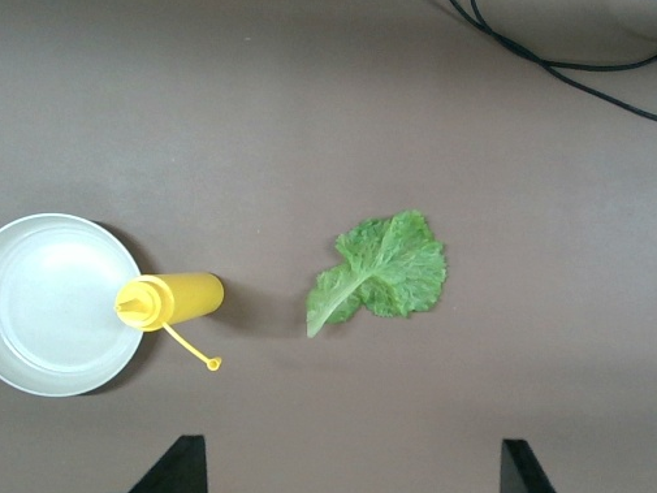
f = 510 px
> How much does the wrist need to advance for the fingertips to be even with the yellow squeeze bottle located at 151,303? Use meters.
0.250 meters
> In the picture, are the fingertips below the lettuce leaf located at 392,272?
yes
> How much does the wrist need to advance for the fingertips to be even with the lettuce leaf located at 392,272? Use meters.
0.384 meters
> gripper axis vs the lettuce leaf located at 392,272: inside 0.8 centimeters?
no
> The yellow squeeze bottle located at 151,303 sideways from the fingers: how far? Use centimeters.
18.3 centimeters to the left
